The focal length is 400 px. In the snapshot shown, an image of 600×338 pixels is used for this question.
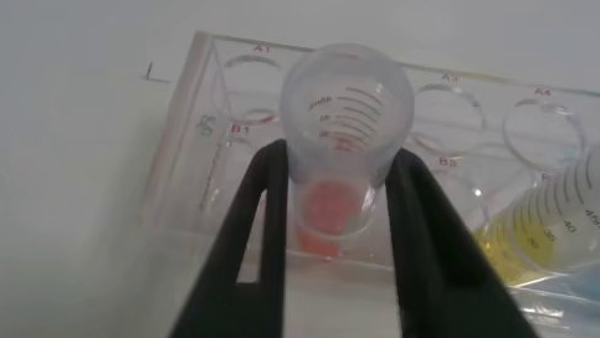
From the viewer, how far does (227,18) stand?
24.6cm

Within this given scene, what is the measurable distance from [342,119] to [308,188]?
0.077ft

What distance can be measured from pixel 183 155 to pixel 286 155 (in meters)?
0.105

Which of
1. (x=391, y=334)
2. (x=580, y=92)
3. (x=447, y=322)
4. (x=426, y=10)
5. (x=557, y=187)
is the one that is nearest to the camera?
(x=447, y=322)

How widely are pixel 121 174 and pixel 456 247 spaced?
173 mm

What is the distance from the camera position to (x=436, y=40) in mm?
249

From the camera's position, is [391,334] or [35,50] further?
[35,50]

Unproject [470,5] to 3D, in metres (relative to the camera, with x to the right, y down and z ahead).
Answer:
(0.111, -0.106, 0.261)

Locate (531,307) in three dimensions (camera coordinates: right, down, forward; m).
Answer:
(0.107, 0.064, 0.184)

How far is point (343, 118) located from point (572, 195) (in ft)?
0.228

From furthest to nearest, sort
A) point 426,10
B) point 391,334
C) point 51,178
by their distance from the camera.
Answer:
point 426,10 > point 51,178 > point 391,334

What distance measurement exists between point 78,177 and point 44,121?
41 millimetres

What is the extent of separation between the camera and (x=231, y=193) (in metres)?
0.201

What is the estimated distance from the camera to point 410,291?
0.087m

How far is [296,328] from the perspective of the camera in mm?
178

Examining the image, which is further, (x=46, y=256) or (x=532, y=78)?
(x=532, y=78)

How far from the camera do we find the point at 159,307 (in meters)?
0.180

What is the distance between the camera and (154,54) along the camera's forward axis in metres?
0.234

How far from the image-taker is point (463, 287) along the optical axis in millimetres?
77

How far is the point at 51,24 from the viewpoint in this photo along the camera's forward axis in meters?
0.241

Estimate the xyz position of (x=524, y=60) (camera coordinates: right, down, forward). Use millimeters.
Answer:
(138, -66, 245)

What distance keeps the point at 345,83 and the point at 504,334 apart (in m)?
0.073

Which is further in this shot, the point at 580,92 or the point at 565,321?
the point at 580,92
